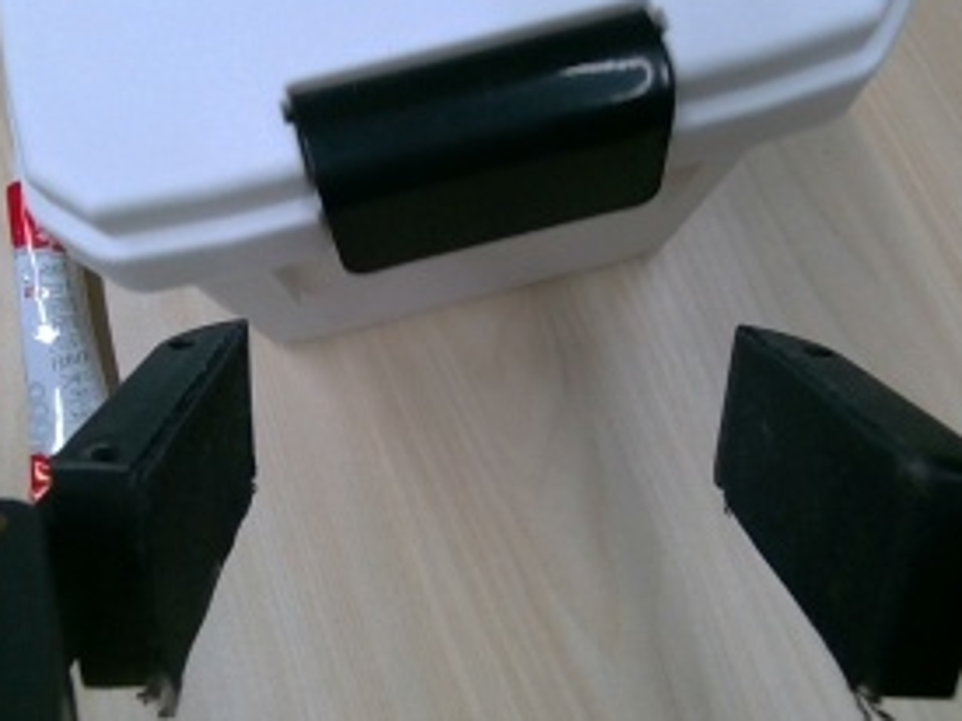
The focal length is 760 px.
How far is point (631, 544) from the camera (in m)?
0.255
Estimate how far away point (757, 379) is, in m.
0.092
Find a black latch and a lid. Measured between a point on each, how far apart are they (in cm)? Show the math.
Black latch: pixel (491, 141), depth ≈ 13.7 cm
Lid: pixel (187, 1), depth ≈ 14.4 cm
Gap across the image ≈ 6.3 cm
Depth gap = 14.4 − 13.7 = 0.7 cm
Straight-line distance = √(gap across the image² + depth gap²) = √(6.3² + 0.7²) = 6.3 cm
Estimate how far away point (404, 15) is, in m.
0.141
